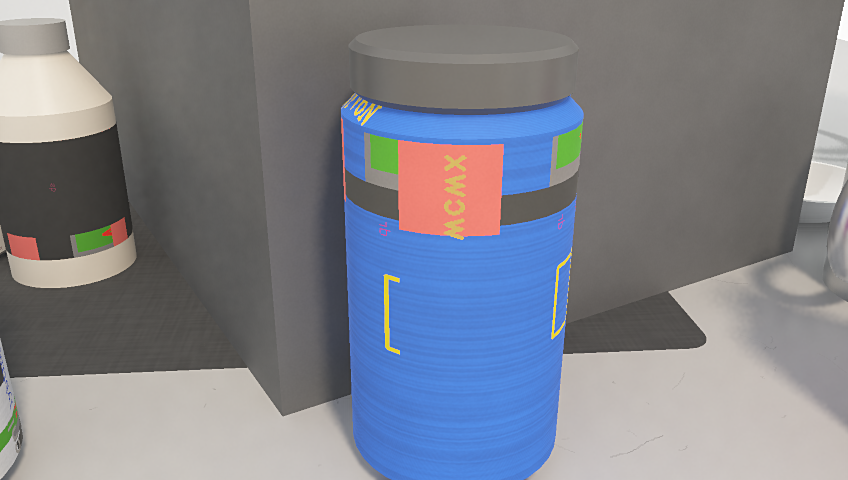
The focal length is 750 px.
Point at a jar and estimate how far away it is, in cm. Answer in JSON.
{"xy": [459, 245], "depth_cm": 19.8}
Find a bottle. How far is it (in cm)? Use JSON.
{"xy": [58, 163], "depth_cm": 35.1}
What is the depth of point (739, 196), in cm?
37.7
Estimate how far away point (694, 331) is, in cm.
33.5
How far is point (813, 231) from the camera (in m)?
0.45
